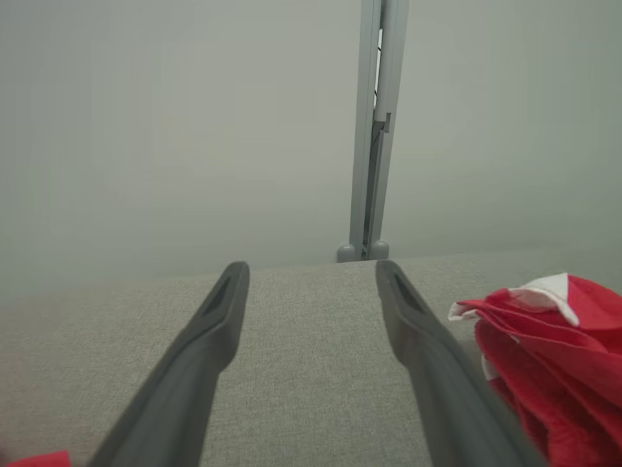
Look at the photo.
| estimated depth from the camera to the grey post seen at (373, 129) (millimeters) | 598 |
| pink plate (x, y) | not in this picture |
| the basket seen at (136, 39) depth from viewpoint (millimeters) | no basket visible |
